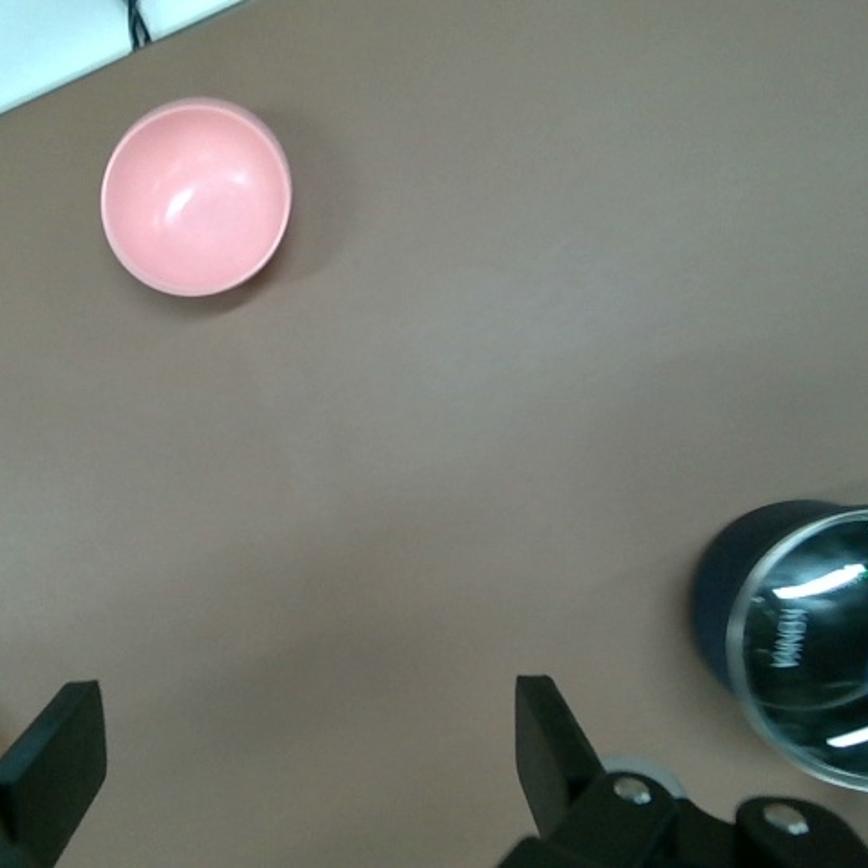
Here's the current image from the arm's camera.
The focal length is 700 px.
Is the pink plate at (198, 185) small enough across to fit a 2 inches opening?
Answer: no
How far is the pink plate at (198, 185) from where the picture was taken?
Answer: 21.0 inches
